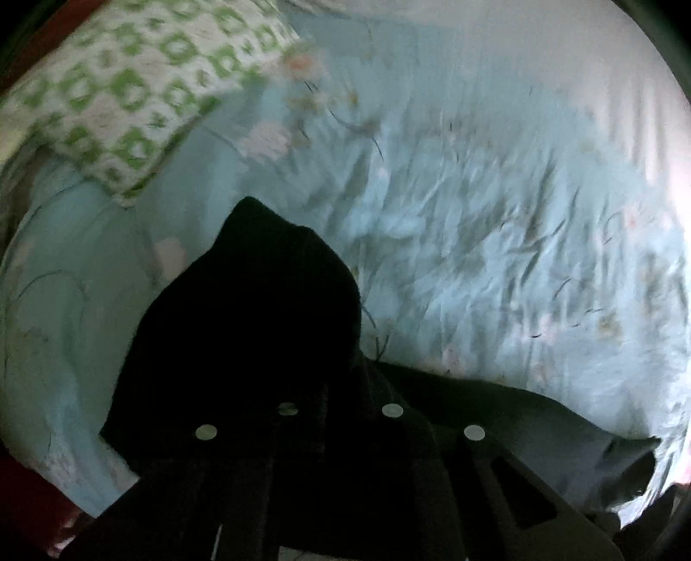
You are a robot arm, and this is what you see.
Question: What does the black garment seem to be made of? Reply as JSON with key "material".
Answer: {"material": "fabric"}

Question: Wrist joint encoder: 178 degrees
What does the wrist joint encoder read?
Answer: The wrist joint encoder reads 178 degrees.

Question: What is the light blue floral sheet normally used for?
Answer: Covering a bed

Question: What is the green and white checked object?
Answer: A pillow

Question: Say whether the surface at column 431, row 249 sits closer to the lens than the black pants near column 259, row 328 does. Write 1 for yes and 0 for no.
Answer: 0

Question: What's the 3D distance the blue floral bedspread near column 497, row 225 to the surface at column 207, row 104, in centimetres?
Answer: About 35.4 cm

